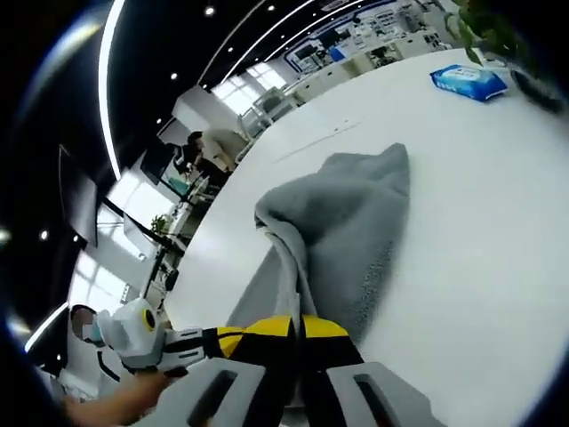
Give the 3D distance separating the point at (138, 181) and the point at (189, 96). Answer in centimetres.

226.4 cm

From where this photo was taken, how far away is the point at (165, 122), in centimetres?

338.1 cm

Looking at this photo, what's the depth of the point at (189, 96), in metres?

2.994 m

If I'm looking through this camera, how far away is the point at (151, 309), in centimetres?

16.7 cm

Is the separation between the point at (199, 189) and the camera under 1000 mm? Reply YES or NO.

NO

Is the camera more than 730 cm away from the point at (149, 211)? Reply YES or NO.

NO

